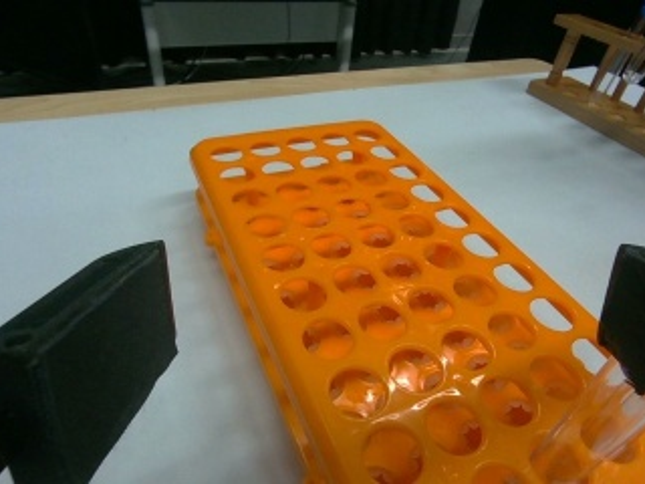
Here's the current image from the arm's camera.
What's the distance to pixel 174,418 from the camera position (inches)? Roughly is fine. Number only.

7

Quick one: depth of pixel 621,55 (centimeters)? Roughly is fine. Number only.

43

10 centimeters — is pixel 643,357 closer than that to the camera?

yes

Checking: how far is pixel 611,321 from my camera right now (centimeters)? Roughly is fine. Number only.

8

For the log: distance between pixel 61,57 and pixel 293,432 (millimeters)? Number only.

1755

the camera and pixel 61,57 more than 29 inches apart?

yes

